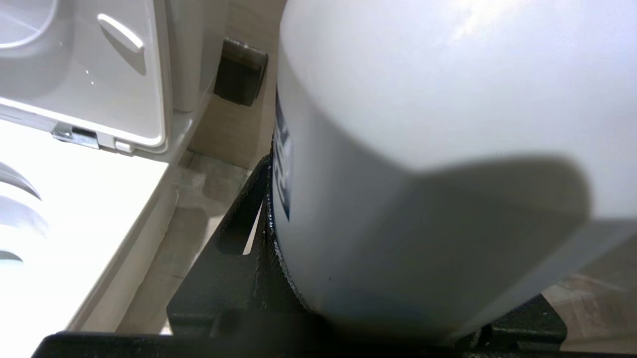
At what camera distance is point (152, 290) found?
29.30 inches

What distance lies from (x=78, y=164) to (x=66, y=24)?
0.183 metres

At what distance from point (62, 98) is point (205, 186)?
23.26 inches

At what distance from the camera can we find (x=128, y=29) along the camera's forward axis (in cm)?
32.6

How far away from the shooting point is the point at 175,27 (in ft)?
1.125

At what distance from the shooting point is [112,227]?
15.73 inches

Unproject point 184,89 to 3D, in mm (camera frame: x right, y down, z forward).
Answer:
(-192, -130, 459)

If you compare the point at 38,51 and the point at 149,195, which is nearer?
the point at 38,51

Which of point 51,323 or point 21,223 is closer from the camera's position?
point 51,323

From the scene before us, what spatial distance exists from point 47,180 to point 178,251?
45.5 cm

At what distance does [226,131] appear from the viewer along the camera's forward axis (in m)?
0.907

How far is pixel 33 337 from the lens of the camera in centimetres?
32.0

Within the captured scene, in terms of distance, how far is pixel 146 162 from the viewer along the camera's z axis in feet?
1.496

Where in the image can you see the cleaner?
(423, 99)

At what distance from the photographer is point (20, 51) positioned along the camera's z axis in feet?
1.130

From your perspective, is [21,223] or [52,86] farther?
[21,223]

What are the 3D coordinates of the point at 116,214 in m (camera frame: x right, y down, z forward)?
(-0.259, 0.045, 0.409)

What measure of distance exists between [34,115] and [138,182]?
0.484ft
